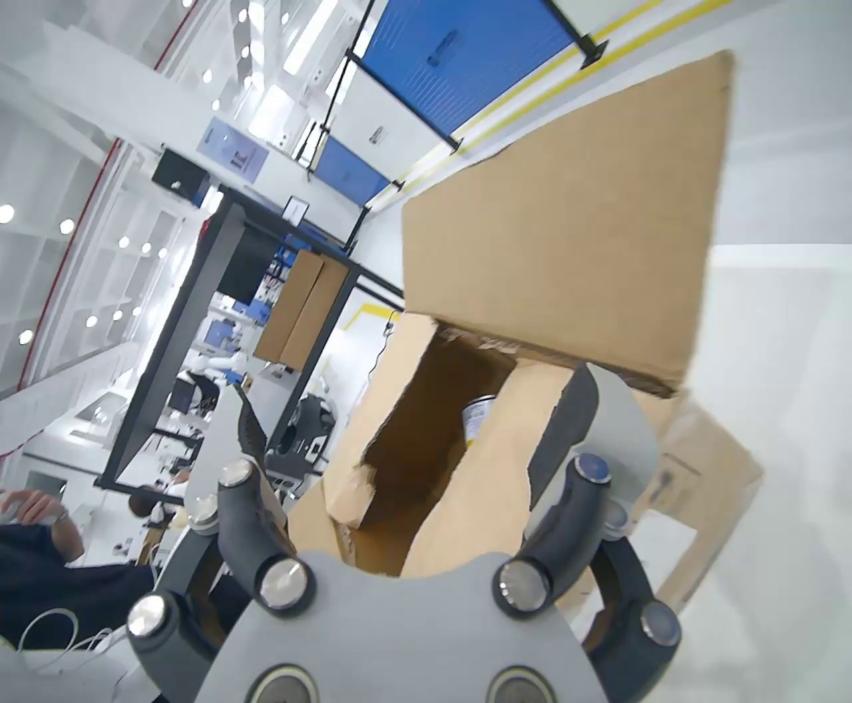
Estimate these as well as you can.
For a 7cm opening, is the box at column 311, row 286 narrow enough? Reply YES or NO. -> NO
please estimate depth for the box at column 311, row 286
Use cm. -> Around 78.4cm
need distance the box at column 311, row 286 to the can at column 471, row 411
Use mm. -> Around 592mm
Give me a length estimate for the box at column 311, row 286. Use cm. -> Around 28.4cm
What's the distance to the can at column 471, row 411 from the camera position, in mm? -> Around 331mm
